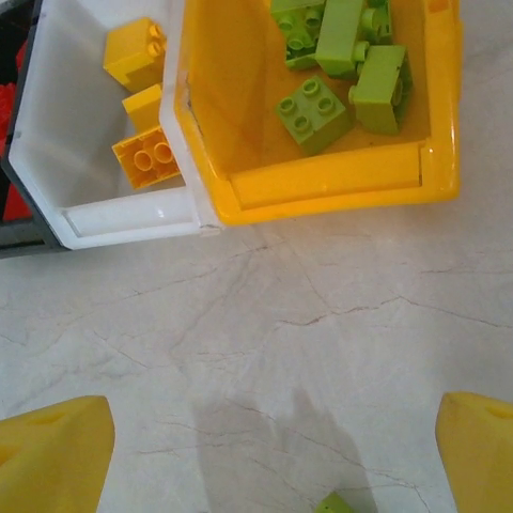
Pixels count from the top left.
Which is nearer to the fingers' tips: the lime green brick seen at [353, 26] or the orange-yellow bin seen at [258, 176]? orange-yellow bin
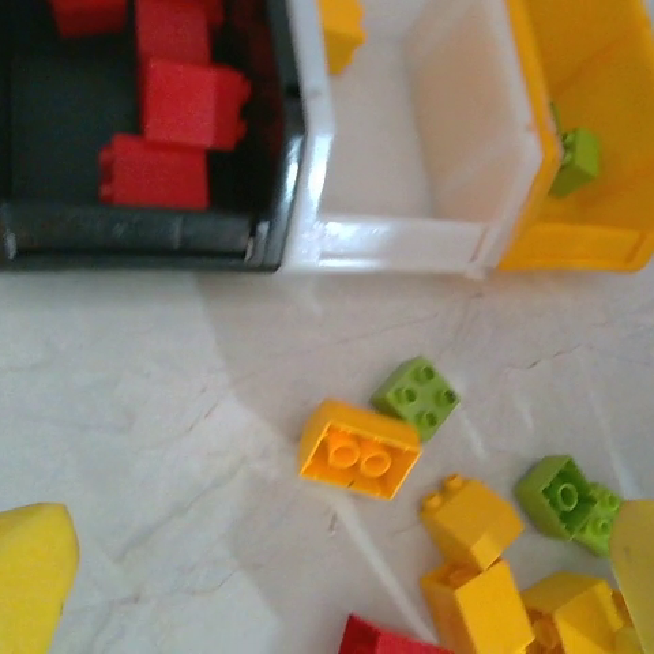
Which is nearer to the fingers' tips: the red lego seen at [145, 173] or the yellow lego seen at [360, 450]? yellow lego
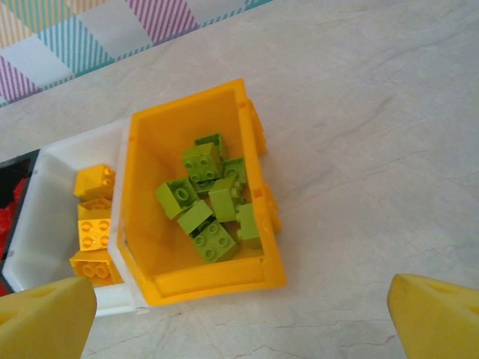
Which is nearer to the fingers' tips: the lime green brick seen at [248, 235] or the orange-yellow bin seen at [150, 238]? lime green brick
